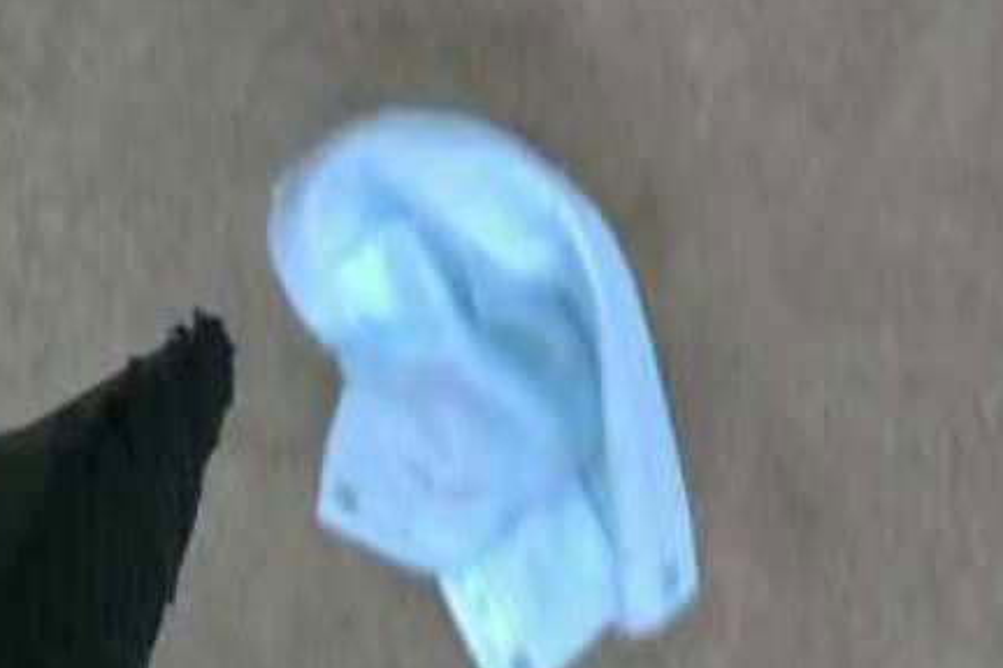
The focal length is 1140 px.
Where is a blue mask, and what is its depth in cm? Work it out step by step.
Pixel: (488, 395)
Edge pixels: (328, 437), (658, 368)
Apparent size = sqrt((658 - 328)^2 + (437 - 368)^2) = 337 px
Real size: about 8.6 cm
Distance = focal length * real size / apparent size = 1140 * 8.6 / 337 = 29.1 cm
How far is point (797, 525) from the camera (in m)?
0.32
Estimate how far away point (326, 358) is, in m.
0.30
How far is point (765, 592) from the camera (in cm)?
32.1
